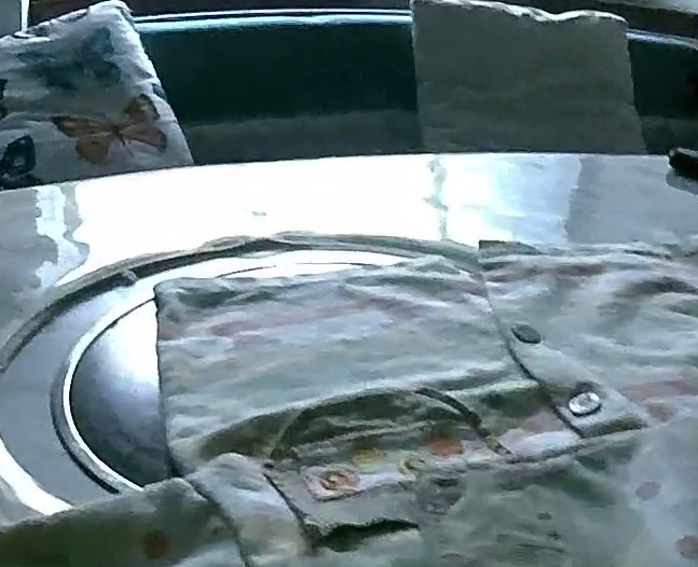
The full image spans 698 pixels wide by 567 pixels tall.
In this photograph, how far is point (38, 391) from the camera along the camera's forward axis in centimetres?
32.5

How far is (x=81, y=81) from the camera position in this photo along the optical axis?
1.645 m

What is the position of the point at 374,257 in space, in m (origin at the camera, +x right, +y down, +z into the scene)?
(0.015, -0.015, 0.468)

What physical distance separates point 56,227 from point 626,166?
0.492 m

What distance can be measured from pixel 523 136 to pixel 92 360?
175.4 cm

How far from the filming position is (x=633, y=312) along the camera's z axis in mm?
389

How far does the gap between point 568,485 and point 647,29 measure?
8.615ft

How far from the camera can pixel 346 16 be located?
6.531 ft

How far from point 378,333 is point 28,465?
0.169 metres

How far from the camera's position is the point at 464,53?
76.40 inches

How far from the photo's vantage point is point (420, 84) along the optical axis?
195.0cm

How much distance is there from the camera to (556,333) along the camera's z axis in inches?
14.55

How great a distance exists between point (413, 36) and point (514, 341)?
1.696 meters

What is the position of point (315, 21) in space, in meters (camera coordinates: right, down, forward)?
(-0.095, -0.654, 1.923)

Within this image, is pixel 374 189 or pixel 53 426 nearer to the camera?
pixel 53 426

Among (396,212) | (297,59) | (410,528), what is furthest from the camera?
(297,59)

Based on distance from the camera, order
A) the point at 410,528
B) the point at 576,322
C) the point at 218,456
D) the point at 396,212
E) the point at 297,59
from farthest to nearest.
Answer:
the point at 297,59, the point at 396,212, the point at 576,322, the point at 218,456, the point at 410,528

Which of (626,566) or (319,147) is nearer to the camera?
(626,566)

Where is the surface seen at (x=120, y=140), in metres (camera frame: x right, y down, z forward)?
(-0.483, -0.312, 1.637)

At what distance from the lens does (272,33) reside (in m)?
1.898

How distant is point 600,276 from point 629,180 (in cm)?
26.5

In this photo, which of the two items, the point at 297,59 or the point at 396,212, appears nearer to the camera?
the point at 396,212

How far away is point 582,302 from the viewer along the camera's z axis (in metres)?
0.398
